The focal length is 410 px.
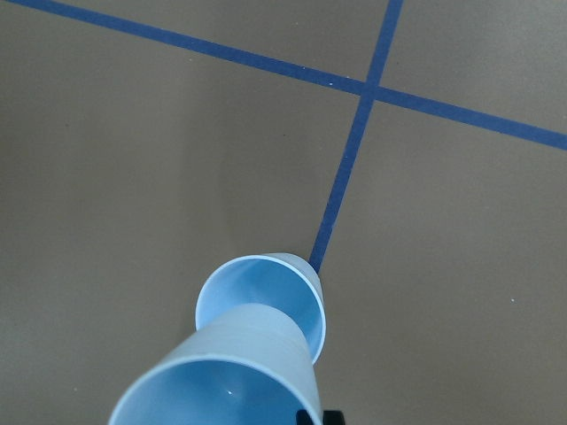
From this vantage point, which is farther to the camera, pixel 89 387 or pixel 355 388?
pixel 89 387

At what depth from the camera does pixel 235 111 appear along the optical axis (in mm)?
318

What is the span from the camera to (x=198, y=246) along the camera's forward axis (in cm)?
32.9

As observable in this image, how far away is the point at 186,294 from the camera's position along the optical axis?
0.333 meters

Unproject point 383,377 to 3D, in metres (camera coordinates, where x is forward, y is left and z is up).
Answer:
(0.308, -0.075, -0.126)

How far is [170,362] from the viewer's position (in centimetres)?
14.3

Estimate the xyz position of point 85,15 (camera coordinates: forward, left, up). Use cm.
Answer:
(33.8, 16.4, 16.3)

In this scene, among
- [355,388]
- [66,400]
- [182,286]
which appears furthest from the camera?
[66,400]

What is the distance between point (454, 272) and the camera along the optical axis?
295 millimetres

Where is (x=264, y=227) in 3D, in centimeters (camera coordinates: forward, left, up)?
(31.8, 1.5, -1.3)

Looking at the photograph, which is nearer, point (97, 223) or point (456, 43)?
point (456, 43)

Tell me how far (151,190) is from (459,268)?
24.5cm

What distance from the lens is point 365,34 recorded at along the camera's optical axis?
29.8 cm

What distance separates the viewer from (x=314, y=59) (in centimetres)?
30.6

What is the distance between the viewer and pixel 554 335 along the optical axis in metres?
0.285

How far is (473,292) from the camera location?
293 mm

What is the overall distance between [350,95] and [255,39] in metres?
0.085

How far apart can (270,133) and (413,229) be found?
0.129 meters

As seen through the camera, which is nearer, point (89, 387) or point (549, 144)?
point (549, 144)

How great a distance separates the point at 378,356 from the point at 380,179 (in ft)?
0.437

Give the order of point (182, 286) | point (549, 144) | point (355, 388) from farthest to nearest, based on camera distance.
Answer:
1. point (182, 286)
2. point (355, 388)
3. point (549, 144)

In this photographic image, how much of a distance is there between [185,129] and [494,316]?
0.271m

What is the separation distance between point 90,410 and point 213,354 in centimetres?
28.8
